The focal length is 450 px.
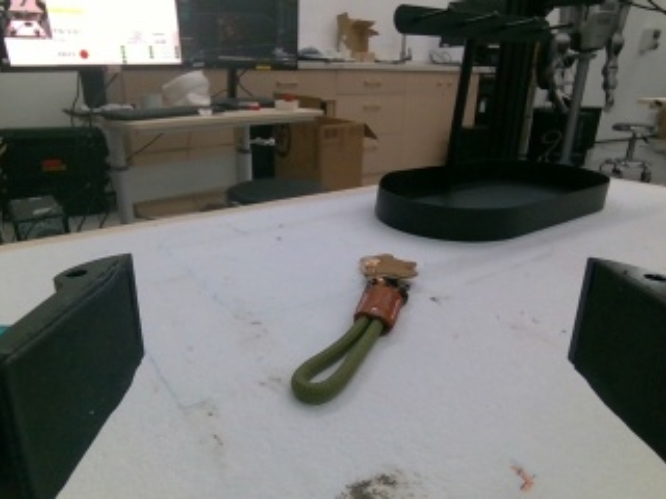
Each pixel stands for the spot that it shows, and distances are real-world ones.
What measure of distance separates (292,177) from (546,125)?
2.333 m

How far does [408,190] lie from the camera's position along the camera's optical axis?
52.5cm

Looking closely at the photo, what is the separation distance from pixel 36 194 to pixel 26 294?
2.349 metres

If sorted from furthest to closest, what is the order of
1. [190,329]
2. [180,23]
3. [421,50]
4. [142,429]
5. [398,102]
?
1. [421,50]
2. [398,102]
3. [180,23]
4. [190,329]
5. [142,429]

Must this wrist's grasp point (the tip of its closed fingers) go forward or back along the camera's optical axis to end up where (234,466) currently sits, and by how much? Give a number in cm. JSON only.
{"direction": "forward", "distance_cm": 5.0}

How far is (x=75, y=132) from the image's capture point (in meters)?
2.166

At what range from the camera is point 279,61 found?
1.965 meters

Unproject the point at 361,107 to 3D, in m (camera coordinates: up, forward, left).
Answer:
(0.910, 2.890, -0.175)

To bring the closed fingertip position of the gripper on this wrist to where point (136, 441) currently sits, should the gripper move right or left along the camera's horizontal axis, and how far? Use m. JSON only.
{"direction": "left", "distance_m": 0.081}

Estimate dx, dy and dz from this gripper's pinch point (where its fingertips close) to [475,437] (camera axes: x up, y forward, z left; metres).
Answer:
(-0.068, 0.068, -0.053)

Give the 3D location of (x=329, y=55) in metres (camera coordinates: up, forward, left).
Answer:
(1.268, 2.936, 0.024)

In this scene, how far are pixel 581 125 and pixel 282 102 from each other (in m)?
3.187

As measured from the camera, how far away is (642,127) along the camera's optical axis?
12.320 ft

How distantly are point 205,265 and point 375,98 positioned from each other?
2.809 meters

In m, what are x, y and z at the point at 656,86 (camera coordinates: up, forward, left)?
(1.353, 3.843, -2.668)

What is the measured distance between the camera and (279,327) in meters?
0.255

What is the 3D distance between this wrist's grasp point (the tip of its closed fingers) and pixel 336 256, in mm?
243

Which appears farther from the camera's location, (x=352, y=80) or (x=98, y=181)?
(x=352, y=80)

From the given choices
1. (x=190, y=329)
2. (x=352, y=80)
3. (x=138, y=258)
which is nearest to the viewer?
(x=190, y=329)

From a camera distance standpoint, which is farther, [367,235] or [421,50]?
[421,50]

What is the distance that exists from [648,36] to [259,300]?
15.537 feet

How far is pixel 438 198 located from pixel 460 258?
0.591 feet

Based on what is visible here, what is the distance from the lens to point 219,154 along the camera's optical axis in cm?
205.6

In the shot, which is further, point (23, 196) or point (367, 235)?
point (23, 196)

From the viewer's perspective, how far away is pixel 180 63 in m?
1.684

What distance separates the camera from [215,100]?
1890 millimetres

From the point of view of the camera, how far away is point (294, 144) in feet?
8.331
